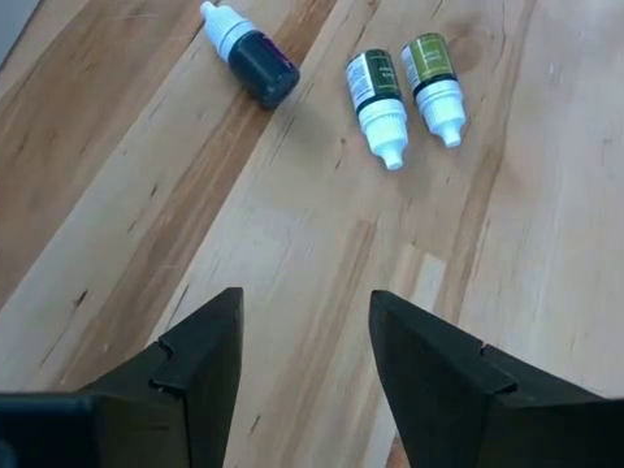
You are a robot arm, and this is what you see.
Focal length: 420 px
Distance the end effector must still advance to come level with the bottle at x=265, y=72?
Approx. 7.8 cm.

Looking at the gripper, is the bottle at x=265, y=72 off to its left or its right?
Looks like left.

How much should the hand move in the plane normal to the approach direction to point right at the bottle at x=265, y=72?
You'd move 1.5 cm left and 6.0 cm up.

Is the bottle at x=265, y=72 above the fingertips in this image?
Yes.

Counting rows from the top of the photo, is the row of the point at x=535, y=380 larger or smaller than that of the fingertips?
The row number is larger for the point at x=535, y=380.

